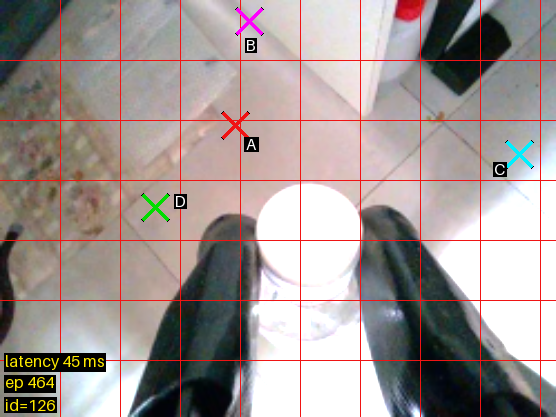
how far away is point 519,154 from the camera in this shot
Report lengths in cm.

Approximately 62.0 centimetres.

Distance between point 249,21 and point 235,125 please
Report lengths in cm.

approx 21.7 centimetres

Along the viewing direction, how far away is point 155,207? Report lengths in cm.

It's 75.8 centimetres away.

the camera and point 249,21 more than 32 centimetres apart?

yep

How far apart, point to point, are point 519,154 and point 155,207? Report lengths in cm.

roughly 71.4 centimetres

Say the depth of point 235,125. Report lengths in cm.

Roughly 72.4 centimetres from the viewpoint.

